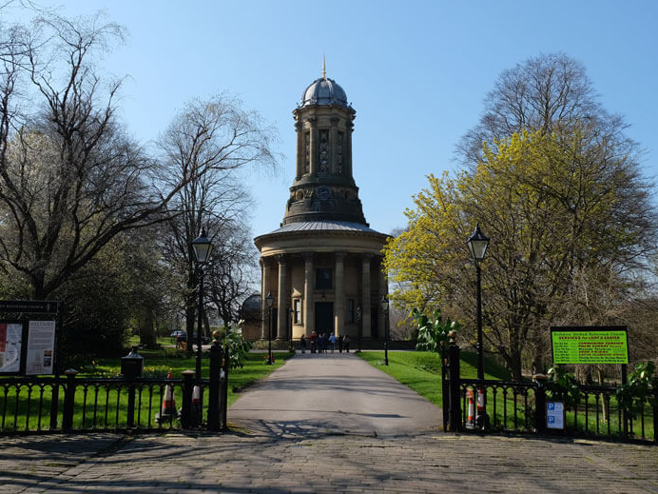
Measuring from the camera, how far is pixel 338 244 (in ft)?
181

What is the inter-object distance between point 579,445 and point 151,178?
2057 centimetres

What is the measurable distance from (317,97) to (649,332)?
4850 centimetres

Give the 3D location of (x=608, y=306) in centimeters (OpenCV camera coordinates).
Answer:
(833, 176, 1769)

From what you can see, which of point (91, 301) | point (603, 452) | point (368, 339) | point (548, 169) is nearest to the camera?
point (603, 452)

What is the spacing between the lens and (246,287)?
5034 cm

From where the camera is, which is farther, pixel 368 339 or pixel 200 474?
pixel 368 339

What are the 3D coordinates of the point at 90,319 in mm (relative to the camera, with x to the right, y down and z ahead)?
(-11195, 3398, 27611)

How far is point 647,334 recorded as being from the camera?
62.2 ft

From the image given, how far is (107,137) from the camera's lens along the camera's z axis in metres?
23.0

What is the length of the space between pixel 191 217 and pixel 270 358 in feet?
36.2

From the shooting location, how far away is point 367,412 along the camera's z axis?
13.3 meters

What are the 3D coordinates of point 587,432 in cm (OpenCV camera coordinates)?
(486, 349, 1116)

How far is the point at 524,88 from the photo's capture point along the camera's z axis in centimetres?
3267

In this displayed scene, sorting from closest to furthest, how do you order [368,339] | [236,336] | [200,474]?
[200,474] → [236,336] → [368,339]

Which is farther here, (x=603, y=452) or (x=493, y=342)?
(x=493, y=342)

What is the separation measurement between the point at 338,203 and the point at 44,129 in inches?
1579

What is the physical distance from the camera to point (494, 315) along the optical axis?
1982 centimetres

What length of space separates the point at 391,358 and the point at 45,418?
2466 centimetres

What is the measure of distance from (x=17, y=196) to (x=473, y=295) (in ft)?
49.8

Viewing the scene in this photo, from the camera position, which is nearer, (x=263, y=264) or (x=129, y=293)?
(x=129, y=293)

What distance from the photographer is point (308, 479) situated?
7.31 metres

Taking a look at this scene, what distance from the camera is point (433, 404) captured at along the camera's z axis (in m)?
15.2
